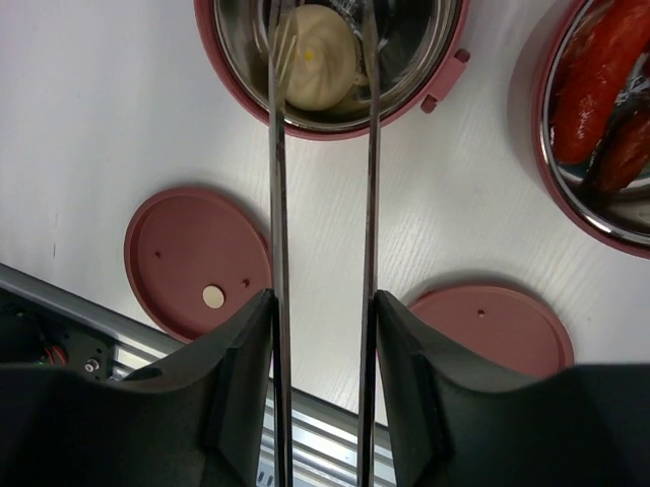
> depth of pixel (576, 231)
0.272 meters
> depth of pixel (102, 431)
0.042 meters
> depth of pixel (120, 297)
0.391 meters
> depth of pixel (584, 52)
0.215 meters
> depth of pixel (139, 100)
0.311 meters
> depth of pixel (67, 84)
0.320 meters
